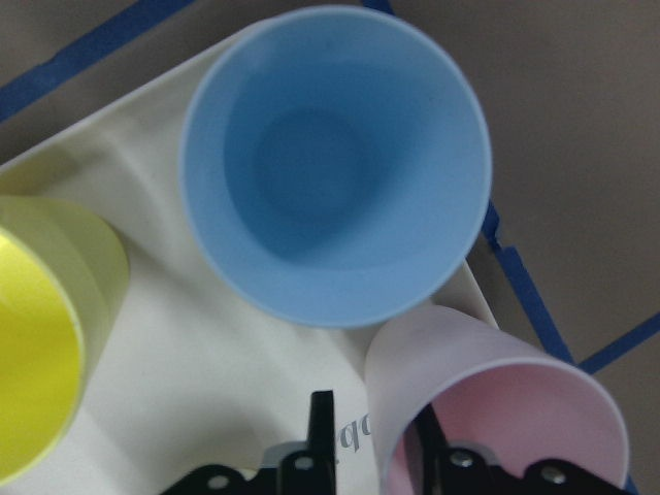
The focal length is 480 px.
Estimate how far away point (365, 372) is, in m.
0.216
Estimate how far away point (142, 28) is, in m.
0.177
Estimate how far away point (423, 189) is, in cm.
14.6
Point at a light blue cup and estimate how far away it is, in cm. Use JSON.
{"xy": [335, 149], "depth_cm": 19.1}
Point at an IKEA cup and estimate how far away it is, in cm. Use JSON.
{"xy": [63, 258], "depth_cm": 12.4}
